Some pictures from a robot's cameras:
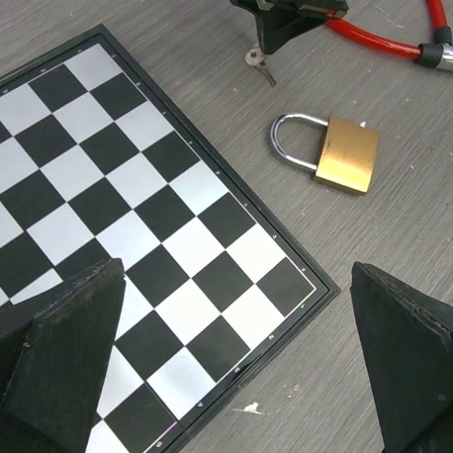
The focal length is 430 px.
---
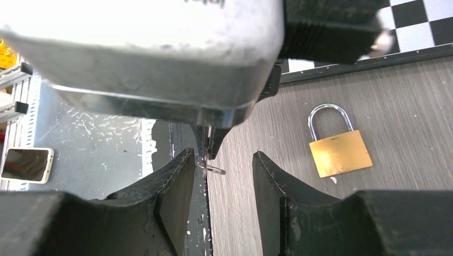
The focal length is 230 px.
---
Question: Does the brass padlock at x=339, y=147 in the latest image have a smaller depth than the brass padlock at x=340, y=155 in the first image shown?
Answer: Yes.

